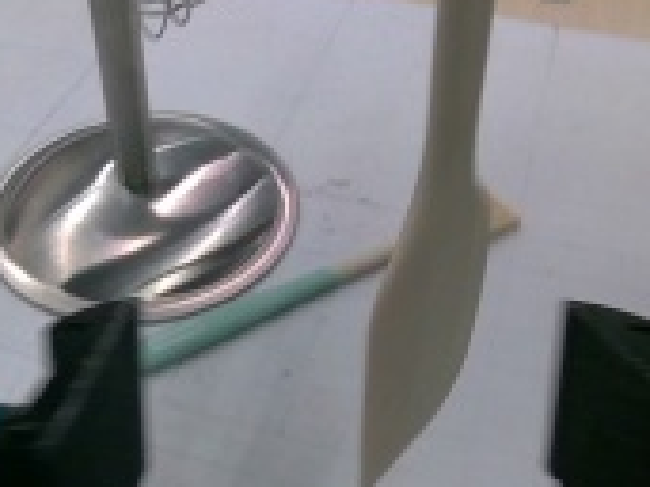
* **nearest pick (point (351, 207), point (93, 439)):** point (93, 439)
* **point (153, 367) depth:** 0.324 m
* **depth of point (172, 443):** 0.302 m
